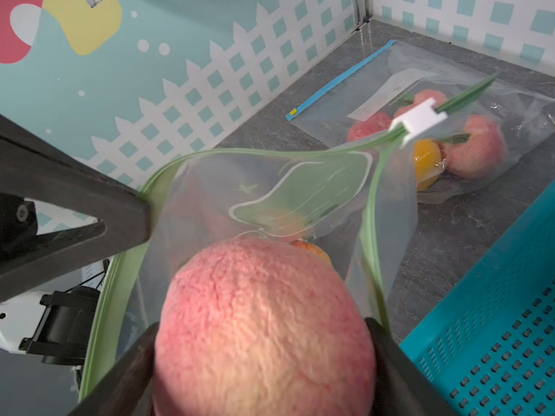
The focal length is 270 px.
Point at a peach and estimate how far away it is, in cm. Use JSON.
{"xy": [265, 349], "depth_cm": 6.7}
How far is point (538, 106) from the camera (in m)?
0.38
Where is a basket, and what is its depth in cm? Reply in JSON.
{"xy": [529, 347], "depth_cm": 26.5}
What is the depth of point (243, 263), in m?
0.08
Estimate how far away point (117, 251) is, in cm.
11.3
